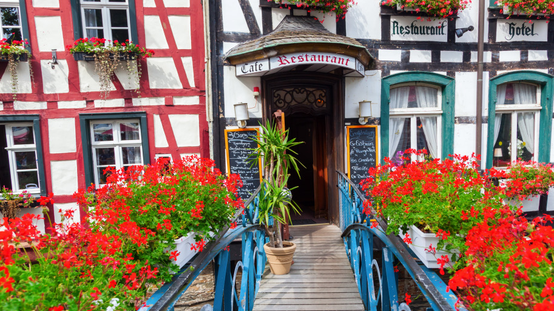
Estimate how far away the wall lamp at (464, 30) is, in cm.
604.7
